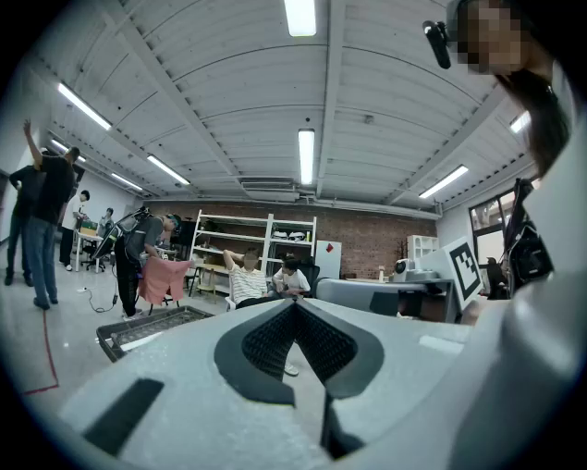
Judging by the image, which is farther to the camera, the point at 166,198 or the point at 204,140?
the point at 166,198

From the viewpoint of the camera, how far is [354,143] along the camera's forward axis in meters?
1.923

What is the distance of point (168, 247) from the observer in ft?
12.472

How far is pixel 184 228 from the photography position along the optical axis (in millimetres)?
3644

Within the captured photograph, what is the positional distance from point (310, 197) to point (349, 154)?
1466 millimetres

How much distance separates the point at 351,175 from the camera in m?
2.825

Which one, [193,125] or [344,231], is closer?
[193,125]

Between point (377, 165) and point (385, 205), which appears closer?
point (377, 165)

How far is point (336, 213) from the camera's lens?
12.425 feet

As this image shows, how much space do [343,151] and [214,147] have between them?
2315mm

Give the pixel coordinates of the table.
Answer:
(386,295)

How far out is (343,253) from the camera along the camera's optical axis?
354.8cm

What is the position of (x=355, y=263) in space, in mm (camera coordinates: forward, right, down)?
(3469, 1628, 751)

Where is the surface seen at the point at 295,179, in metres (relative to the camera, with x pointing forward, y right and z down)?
(3.164, 0.043, -1.328)

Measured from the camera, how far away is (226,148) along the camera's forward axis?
2284 millimetres

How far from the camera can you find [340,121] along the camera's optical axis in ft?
5.121

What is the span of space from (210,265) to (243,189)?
6.751 ft

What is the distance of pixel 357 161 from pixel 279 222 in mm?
2061
